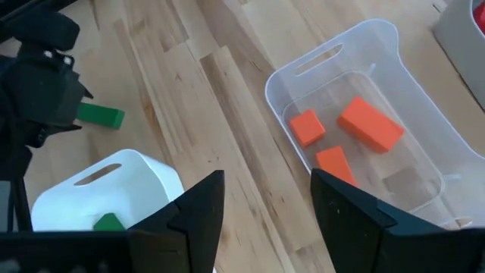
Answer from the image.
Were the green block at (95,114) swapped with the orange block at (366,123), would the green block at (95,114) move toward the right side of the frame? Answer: yes
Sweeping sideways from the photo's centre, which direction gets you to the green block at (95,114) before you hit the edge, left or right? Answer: left
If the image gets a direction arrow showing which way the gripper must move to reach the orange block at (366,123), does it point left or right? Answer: right
